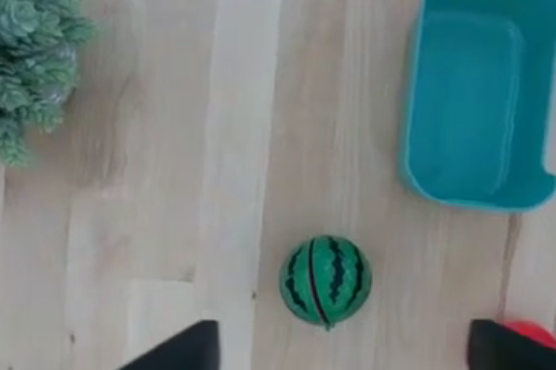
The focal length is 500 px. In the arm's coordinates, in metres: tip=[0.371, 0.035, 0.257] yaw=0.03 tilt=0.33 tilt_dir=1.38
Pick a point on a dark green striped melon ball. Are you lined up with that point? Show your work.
Dark green striped melon ball: pixel (324, 275)
Going straight down, the gripper lands at: (295, 281)
Gap right in the image ≈ 0.018 m
Gap up in the image ≈ 0.003 m
Image right, in the arm's axes = (cos(yaw), sin(yaw)) = (cos(0.03), sin(0.03)) = (1.000, 0.030)
Image up, in the arm's axes = (-sin(yaw), cos(yaw)) = (-0.030, 1.000)
Move = gap right · image right + gap up · image up = 0.018 · (1.000, 0.030) + 0.003 · (-0.030, 1.000) = (0.018, 0.004) m
Target = tip + move = (0.371, 0.035) + (0.018, 0.004) = (0.389, 0.039) m
Distance to move = √(0.018² + 0.004²) = 0.018 m
Lined up (within 0.02 m)? 0.018 < 0.02, so yes
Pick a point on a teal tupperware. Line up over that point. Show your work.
Teal tupperware: pixel (488, 26)
Going straight down, the gripper lands at: (295, 281)
Gap right in the image ≈ 0.148 m
Gap up in the image ≈ 0.187 m
Image right, in the arm's axes = (cos(yaw), sin(yaw)) = (cos(0.03), sin(0.03)) = (1.000, 0.030)
Image up, in the arm's axes = (-sin(yaw), cos(yaw)) = (-0.030, 1.000)
Move = gap right · image right + gap up · image up = 0.148 · (1.000, 0.030) + 0.187 · (-0.030, 1.000) = (0.142, 0.191) m
Target = tip + move = (0.371, 0.035) + (0.142, 0.191) = (0.513, 0.226) m
Distance to move = √(0.142² + 0.191²) = 0.238 m
Already lined up (within 0.02 m)? 0.238 ≥ 0.02, so no
